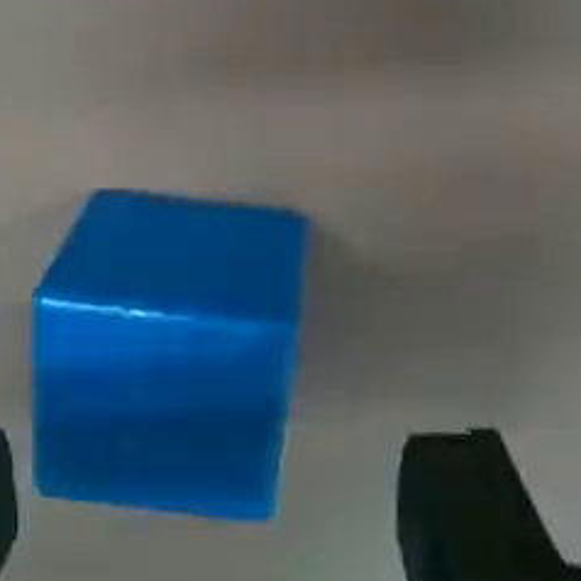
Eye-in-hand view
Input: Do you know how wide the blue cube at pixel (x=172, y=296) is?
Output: Around 4.8cm across.
